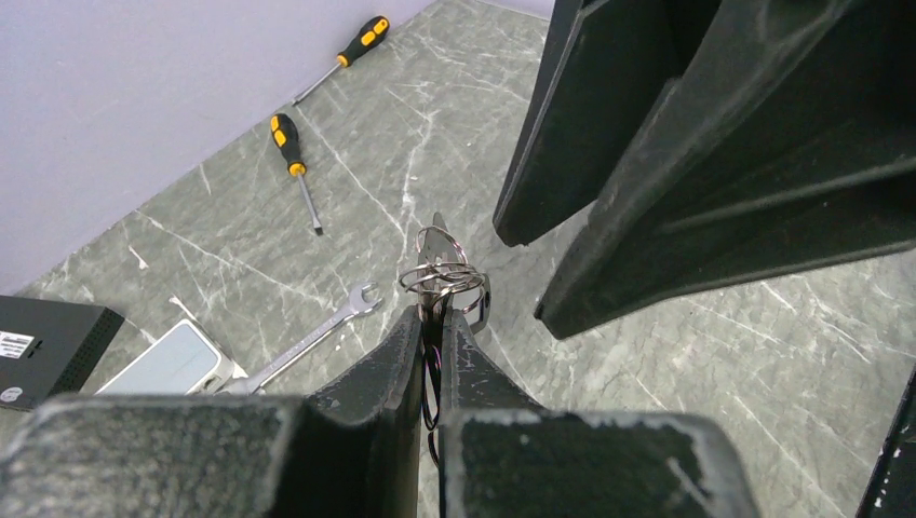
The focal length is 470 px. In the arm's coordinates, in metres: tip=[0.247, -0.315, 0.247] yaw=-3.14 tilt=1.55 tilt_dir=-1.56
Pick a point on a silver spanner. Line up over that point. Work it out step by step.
Silver spanner: at (358, 307)
Where the gripper would land: (437, 316)
Offset right in the picture: about -0.114 m
Offset up in the picture: about 0.151 m
Picture right, in the arm's axes = (cos(yaw), sin(yaw)) = (cos(-3.14), sin(-3.14)) = (-1.000, -0.002)
Picture up, in the arm's axes = (-sin(yaw), cos(yaw)) = (0.002, -1.000)
Move = offset right * picture right + offset up * picture up = -0.114 * (-1.000, -0.002) + 0.151 * (0.002, -1.000) = (0.114, -0.151) m
Target = tip + move = (0.247, -0.315) + (0.114, -0.151) = (0.361, -0.466) m
Length of the move = sqrt(0.114^2 + (-0.151)^2) = 0.189 m
Lined up before the move (within 0.02 m)? 0.189 >= 0.02, so no
